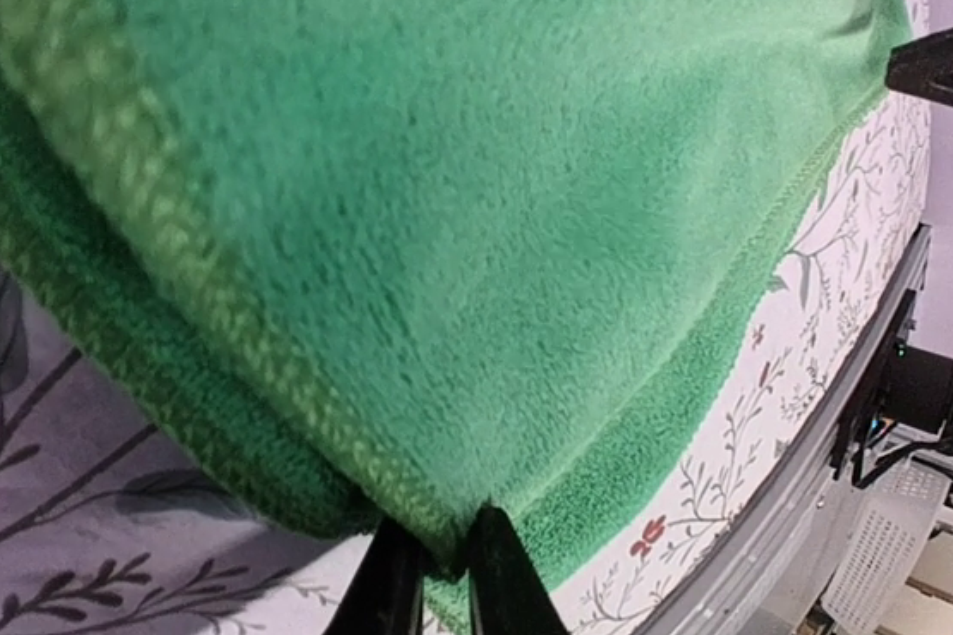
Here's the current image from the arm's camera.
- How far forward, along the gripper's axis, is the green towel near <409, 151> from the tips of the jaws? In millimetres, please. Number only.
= 8
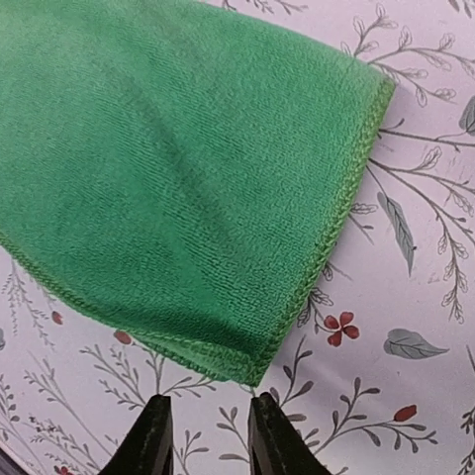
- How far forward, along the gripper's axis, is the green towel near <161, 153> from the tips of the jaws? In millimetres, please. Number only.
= 75
